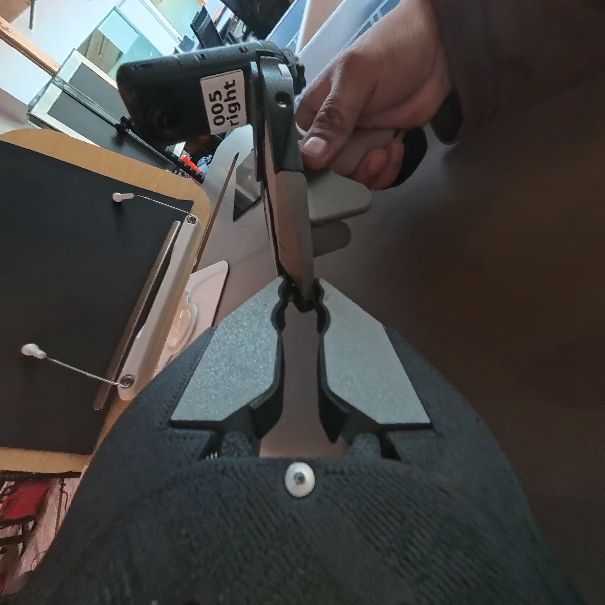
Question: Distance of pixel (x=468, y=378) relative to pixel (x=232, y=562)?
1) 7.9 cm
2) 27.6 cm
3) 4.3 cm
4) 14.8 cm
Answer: 4

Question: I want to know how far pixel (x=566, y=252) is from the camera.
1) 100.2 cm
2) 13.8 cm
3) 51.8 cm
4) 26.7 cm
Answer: 2

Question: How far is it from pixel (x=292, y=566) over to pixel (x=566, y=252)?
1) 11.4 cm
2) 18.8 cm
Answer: 2

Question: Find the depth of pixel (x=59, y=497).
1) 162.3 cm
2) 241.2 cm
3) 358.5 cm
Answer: 2

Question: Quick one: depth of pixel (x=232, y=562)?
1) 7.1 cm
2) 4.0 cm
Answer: 2

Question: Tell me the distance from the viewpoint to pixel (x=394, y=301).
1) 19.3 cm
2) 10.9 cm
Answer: 1

